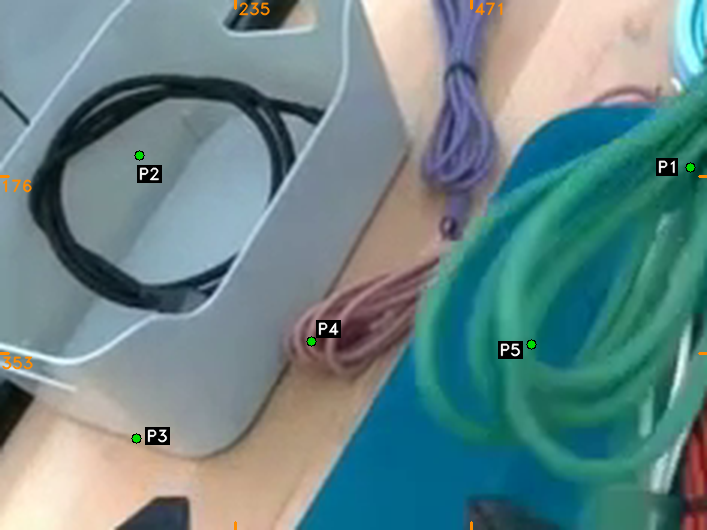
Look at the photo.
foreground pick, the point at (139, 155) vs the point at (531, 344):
The point at (531, 344)
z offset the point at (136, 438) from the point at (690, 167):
220 millimeters
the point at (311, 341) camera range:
353 millimeters
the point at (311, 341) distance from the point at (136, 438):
81 millimeters
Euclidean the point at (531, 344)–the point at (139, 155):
362 millimeters
